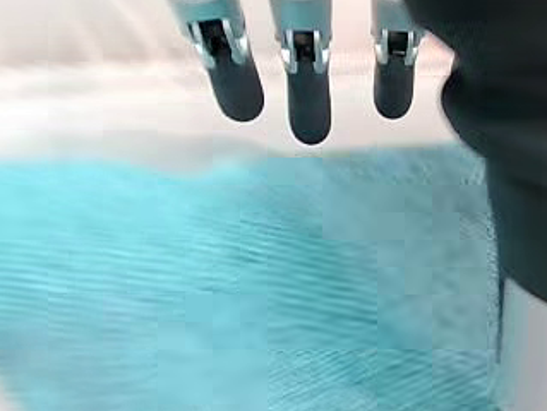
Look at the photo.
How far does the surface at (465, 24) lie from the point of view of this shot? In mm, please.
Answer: Around 53 millimeters.
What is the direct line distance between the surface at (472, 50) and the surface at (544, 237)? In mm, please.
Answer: Around 24 millimeters.
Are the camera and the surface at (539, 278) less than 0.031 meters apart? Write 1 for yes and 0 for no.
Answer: 0
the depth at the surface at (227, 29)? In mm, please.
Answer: Around 150 millimeters.
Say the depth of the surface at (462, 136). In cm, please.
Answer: Around 6.2 centimeters.
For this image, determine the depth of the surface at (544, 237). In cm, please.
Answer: Around 5.7 centimeters.
